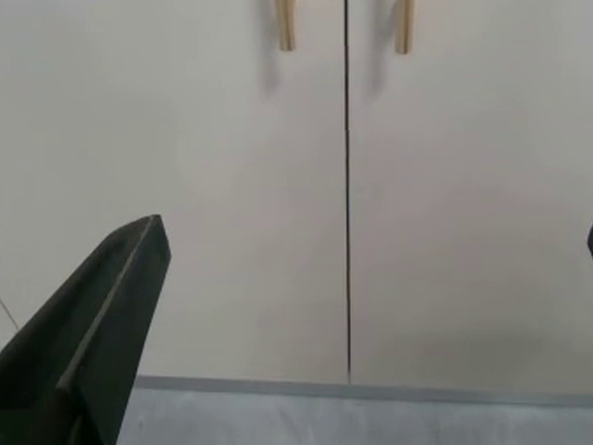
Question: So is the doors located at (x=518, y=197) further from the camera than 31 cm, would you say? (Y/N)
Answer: Y

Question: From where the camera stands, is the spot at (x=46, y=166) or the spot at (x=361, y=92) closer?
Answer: the spot at (x=361, y=92)

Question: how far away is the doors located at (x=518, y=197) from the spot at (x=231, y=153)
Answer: 23.3 cm

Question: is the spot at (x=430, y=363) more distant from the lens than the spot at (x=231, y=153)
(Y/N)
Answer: Y

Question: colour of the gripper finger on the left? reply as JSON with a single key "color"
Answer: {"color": "black"}

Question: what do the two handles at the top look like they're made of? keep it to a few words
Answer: Brass or gold-coloured metal

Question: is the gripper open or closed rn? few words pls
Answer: Open, jaws wide apart

